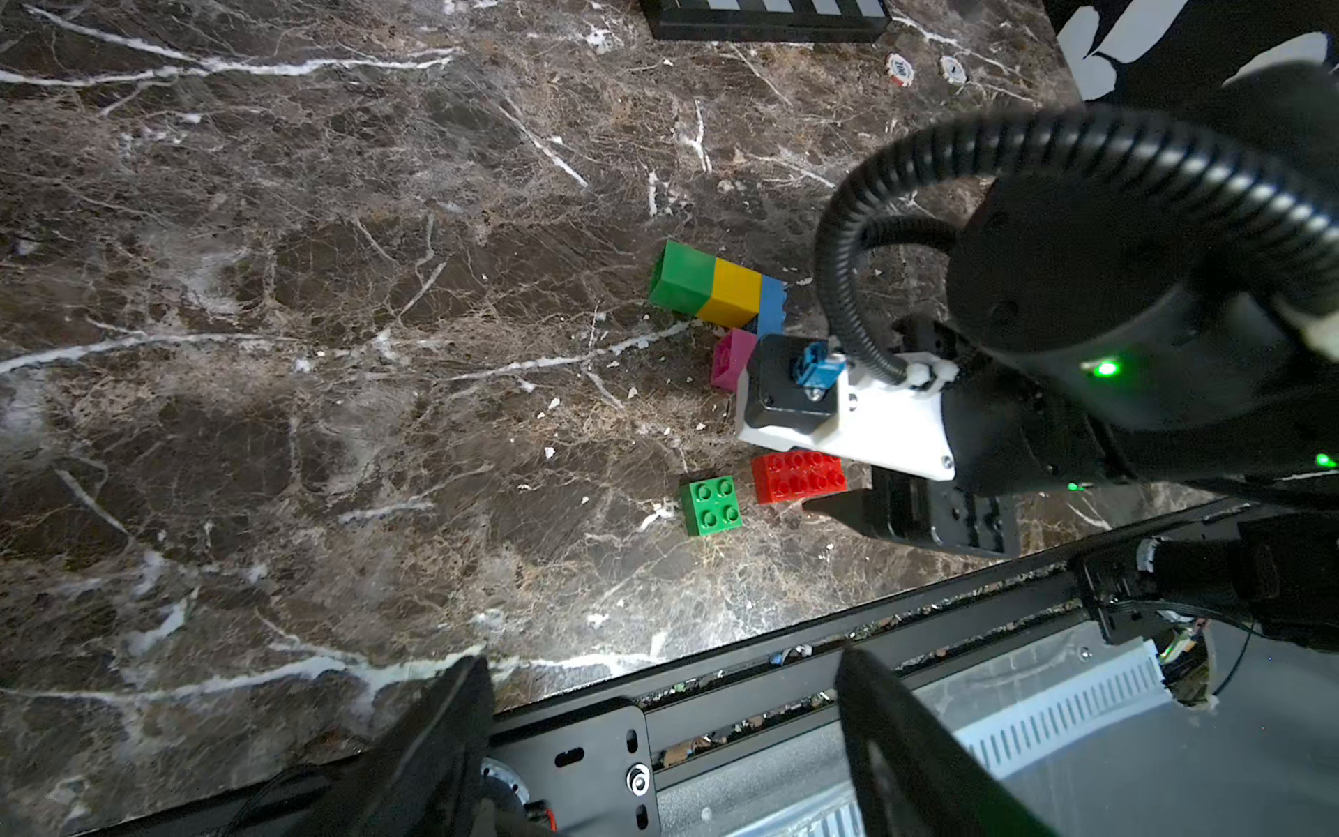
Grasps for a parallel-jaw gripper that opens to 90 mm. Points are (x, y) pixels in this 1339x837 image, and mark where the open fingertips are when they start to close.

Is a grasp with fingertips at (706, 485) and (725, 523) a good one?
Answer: No

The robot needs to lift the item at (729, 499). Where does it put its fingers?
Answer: [[671, 515], [741, 499]]

